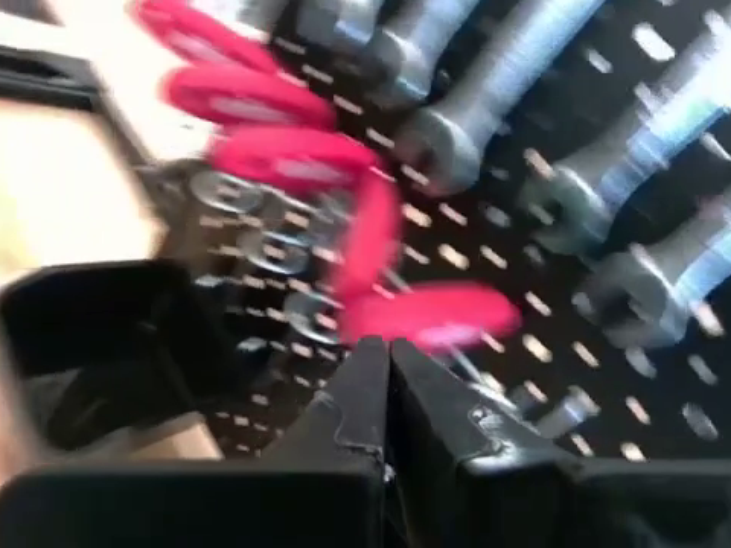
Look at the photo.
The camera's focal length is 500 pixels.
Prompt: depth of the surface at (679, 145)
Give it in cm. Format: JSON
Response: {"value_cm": 16.2}

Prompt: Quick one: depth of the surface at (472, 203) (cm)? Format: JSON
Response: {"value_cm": 20.6}

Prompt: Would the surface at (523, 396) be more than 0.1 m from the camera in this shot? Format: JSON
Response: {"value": true}

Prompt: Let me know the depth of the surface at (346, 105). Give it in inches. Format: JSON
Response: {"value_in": 8.9}

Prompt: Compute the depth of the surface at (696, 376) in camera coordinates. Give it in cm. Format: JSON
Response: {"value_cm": 17.0}

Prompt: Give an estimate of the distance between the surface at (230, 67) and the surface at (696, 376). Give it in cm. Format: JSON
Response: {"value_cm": 20.6}

